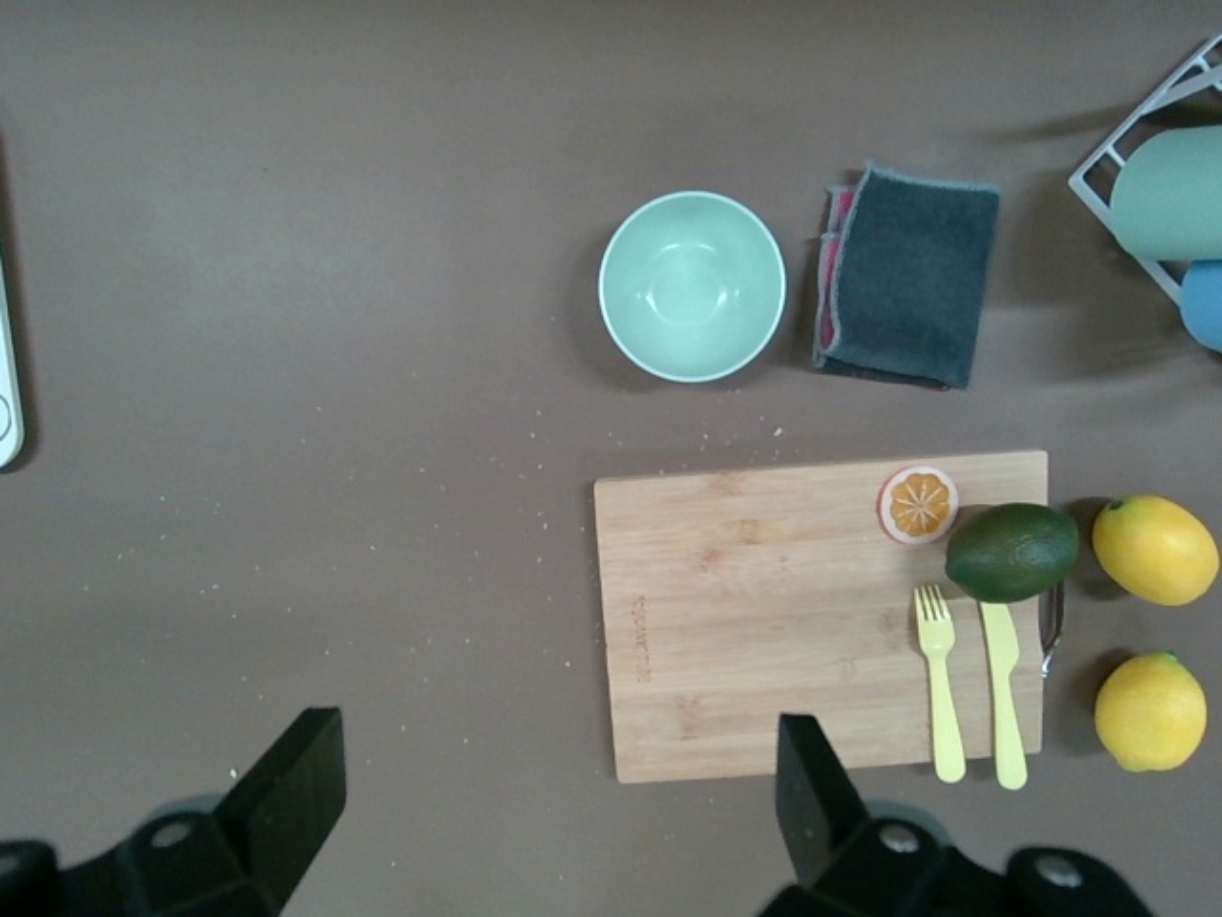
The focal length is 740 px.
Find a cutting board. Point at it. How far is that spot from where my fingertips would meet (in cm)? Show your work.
Where the fingertips would meet: at (567, 730), depth: about 16.4 cm
Cutting board: at (757, 587), depth: about 54.5 cm
Ahead = object depth - fingertip depth = 54.5 - 16.4 = 38.1 cm
Right of the fingertips: about 11.5 cm
Down from the fingertips: about 3.3 cm
Distance = sqrt(ahead^2 + right^2 + down^2) = sqrt(38.1^2 + 11.5^2 + 3.3^2) = 39.9 cm
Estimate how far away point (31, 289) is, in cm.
52.9
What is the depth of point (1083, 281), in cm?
52.5
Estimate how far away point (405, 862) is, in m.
0.598
